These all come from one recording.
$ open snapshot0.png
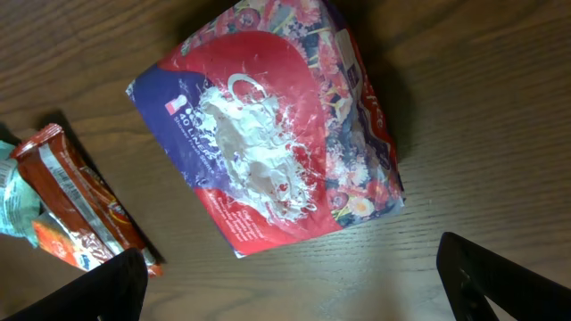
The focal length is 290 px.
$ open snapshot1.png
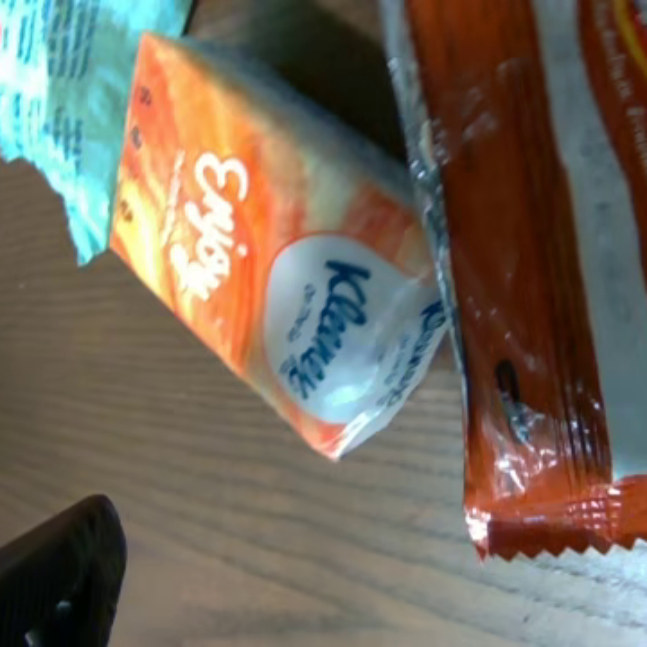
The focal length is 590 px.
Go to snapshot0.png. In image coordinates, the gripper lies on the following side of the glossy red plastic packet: right.
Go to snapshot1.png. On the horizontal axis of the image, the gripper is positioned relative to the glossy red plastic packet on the left.
